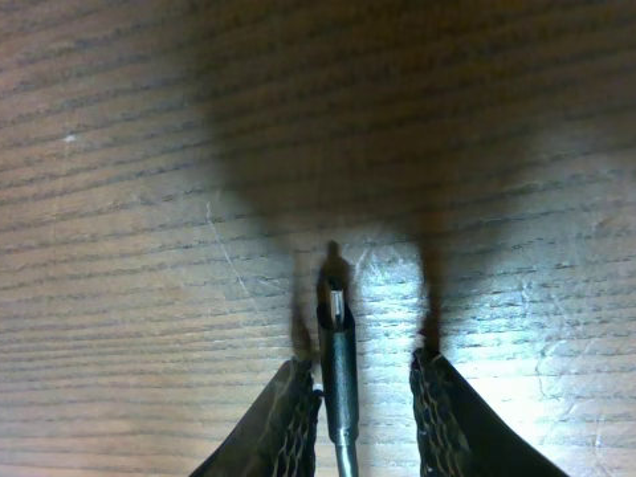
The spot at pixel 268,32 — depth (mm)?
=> 62mm
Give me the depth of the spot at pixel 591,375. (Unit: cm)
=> 8.9cm
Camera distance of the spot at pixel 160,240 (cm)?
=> 8.7cm
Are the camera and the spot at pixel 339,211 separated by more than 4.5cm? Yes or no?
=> yes
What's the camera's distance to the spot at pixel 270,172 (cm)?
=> 7.5cm
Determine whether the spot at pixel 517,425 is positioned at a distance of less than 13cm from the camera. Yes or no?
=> yes
